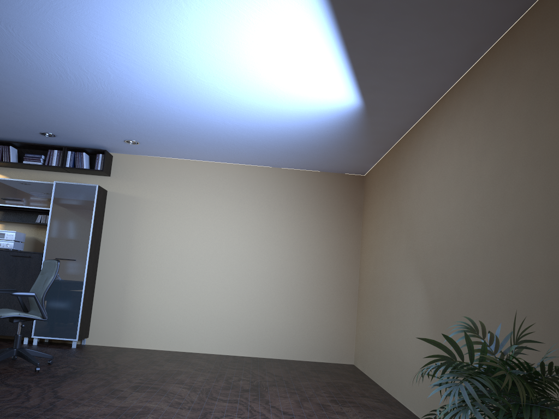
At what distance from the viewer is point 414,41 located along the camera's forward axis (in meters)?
3.67

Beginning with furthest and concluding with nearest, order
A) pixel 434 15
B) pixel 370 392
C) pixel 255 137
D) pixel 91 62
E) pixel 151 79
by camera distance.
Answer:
pixel 255 137
pixel 370 392
pixel 151 79
pixel 91 62
pixel 434 15

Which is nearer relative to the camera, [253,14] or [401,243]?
[253,14]

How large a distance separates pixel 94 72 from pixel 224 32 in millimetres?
1680

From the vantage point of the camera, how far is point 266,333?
754cm

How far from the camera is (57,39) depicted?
4.09 metres

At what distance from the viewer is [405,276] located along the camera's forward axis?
531 centimetres

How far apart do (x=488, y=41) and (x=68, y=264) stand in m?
6.13

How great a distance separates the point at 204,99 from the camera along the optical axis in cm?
517

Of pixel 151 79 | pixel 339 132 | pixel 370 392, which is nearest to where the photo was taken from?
pixel 151 79

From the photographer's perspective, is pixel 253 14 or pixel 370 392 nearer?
pixel 253 14

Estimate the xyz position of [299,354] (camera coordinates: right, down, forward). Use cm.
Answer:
(31, 206, 753)

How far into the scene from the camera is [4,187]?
7.31m

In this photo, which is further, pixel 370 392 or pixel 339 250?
pixel 339 250

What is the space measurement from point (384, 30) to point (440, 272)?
2101mm

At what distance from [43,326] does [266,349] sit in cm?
327

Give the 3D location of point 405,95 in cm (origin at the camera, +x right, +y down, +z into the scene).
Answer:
(121, -122, 466)

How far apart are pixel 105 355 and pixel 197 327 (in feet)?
4.77

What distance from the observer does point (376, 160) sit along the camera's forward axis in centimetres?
701

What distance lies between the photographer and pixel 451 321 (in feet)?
13.0

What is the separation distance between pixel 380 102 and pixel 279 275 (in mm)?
3613

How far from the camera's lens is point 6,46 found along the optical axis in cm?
430

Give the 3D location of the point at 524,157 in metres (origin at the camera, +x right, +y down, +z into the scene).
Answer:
(1.55, -0.41, 3.06)
